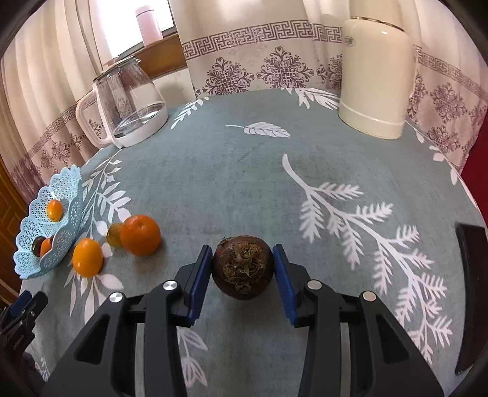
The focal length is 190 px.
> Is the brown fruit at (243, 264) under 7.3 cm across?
Yes.
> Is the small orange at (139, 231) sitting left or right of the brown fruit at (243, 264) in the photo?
Left.
